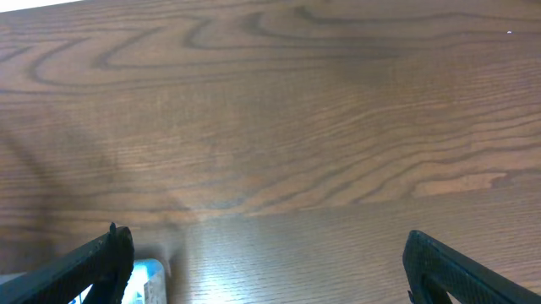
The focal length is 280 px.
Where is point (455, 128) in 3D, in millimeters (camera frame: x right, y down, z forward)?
(249, -29, 362)

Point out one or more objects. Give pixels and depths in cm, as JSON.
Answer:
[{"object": "brown wooden table", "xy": [295, 100], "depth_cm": 37.8}]

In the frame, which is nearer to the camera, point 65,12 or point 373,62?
point 373,62

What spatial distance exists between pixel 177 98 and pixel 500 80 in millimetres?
443

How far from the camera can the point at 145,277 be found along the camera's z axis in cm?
31.3

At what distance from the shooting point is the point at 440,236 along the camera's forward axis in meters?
0.344

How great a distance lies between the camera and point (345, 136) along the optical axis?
0.368 m

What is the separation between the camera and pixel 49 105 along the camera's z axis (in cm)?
39.6

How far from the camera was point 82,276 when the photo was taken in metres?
0.070

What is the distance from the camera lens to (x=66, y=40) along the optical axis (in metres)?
0.408

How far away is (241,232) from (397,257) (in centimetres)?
20.1

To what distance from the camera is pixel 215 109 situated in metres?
0.383

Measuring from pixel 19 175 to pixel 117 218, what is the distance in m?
0.159

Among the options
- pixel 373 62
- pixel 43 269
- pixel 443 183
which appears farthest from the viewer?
pixel 373 62

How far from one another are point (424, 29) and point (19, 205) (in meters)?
0.619

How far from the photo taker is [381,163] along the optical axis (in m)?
0.361

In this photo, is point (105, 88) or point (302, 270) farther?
point (105, 88)

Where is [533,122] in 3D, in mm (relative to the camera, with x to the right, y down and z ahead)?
(350, -38, 358)
